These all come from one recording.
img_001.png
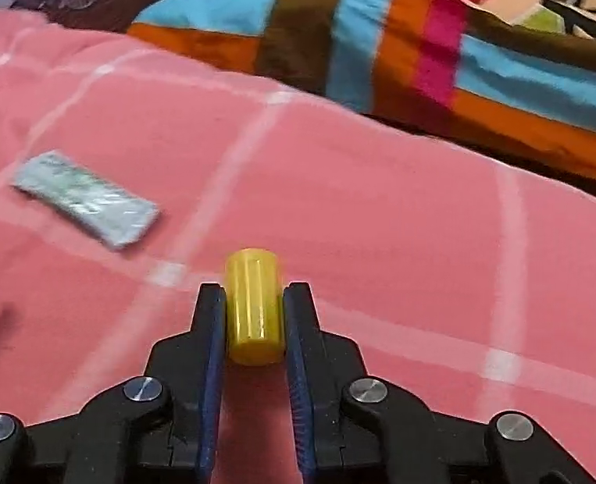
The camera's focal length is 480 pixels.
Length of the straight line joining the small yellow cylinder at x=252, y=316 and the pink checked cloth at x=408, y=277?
It's about 54 mm.

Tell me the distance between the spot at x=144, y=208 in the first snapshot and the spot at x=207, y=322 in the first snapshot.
roughly 78 mm

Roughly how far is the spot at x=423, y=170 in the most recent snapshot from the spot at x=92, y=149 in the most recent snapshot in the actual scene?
I'd say 140 mm.

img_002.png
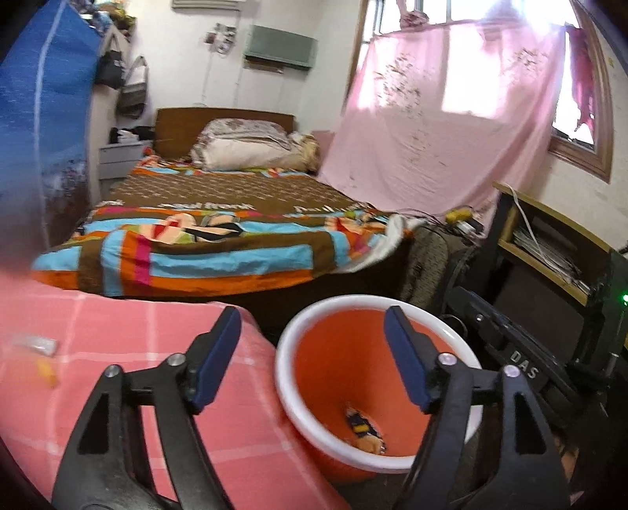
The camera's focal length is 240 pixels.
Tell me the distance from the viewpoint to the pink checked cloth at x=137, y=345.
I'd say 178 mm.

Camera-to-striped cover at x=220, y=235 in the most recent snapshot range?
Around 590 mm.

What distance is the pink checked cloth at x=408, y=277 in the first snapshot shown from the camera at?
The pink checked cloth at x=408, y=277 in the first snapshot shown sits about 145 mm away.

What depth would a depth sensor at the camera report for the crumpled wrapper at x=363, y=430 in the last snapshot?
Roughly 396 mm.

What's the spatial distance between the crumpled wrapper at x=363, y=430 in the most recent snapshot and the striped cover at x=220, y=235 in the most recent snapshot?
roughly 574 mm

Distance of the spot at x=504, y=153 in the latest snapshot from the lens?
I'd say 647 mm.

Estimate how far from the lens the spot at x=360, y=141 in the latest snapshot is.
I'd say 1447 mm.

